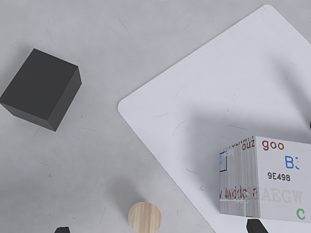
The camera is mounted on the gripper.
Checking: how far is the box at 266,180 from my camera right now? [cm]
About 15.3cm from the camera.
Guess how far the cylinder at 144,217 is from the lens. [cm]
Around 16.0cm.
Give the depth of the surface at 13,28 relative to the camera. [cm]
Estimated at 21.7cm.
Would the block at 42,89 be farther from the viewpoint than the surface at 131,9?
no
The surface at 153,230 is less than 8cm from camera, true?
no
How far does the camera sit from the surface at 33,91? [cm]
It's roughly 17.0cm from the lens.
